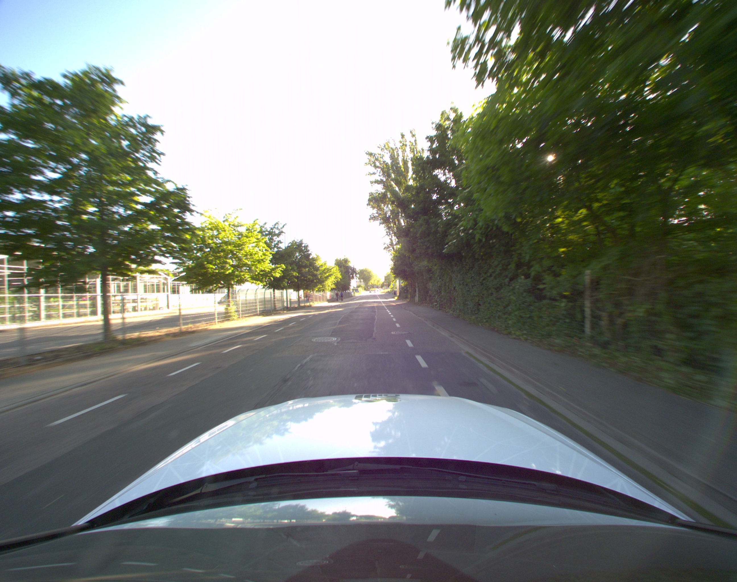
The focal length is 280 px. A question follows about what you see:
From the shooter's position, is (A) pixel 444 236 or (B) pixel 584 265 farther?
(A) pixel 444 236

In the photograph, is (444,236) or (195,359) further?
(444,236)

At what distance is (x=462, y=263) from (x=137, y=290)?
30356 millimetres

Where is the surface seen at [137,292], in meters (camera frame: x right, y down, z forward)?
(-22.88, 0.32, 26.69)

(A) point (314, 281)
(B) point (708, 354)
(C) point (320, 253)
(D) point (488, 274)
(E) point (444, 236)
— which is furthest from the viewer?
(C) point (320, 253)

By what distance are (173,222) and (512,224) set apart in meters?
10.7

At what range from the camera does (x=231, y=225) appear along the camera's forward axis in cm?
1636

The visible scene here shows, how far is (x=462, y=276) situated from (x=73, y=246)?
1348 cm

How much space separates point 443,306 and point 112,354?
15075 mm

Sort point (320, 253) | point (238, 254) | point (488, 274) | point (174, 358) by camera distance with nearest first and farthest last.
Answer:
point (174, 358), point (488, 274), point (238, 254), point (320, 253)

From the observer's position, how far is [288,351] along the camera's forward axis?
7018 millimetres

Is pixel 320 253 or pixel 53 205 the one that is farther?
pixel 320 253

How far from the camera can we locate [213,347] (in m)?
8.37

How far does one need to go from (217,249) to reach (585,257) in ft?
48.9

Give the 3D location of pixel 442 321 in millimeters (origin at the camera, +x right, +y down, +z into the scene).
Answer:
(2852, 1332, 11506)

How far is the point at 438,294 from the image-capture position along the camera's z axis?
19.4 metres

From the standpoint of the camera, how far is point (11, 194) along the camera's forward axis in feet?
22.6

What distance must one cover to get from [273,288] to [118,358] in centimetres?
1688

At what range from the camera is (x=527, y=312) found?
7.68 metres

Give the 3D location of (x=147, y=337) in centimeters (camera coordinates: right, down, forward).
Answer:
(-792, 165, 966)

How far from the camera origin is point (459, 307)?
13.9 meters

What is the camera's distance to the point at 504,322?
9001 mm

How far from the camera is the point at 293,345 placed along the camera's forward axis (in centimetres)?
763
